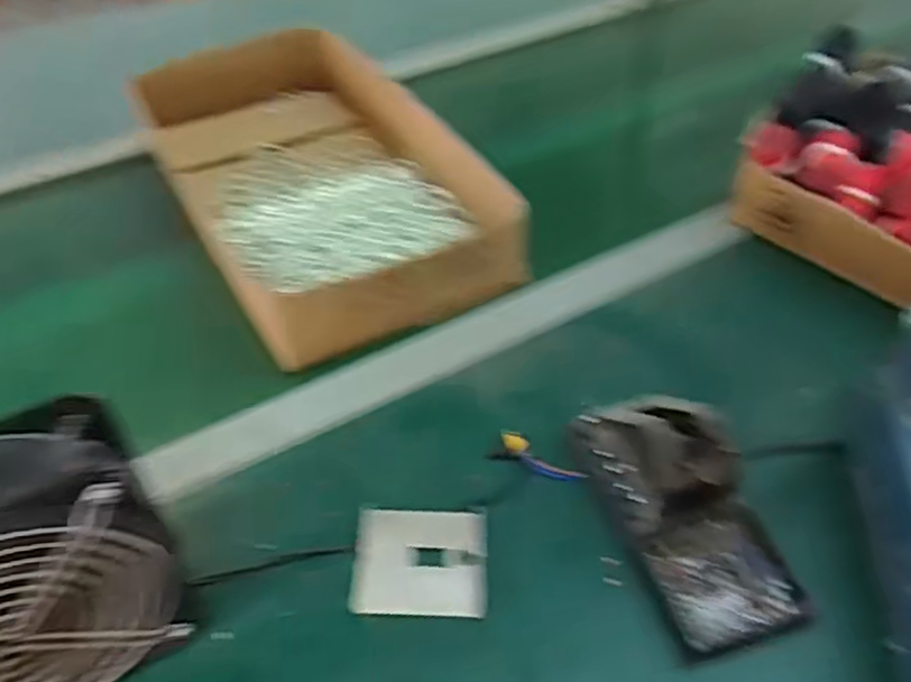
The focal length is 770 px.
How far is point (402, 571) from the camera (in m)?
0.436
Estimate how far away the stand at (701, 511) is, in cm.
43.4
